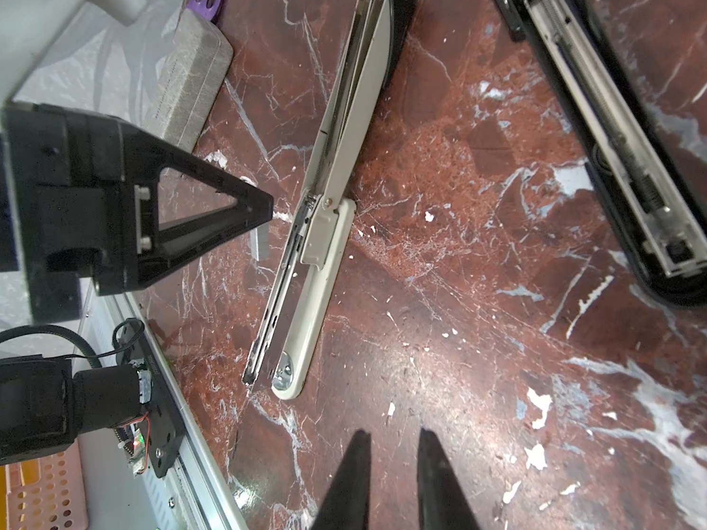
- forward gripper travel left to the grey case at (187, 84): 32 cm.
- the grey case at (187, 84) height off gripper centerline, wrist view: Up by 9 cm.
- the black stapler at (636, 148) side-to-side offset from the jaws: Right by 9 cm.
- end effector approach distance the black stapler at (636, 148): 6 cm.
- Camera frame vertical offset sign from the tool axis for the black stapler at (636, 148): Up.
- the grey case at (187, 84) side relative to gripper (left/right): Left.
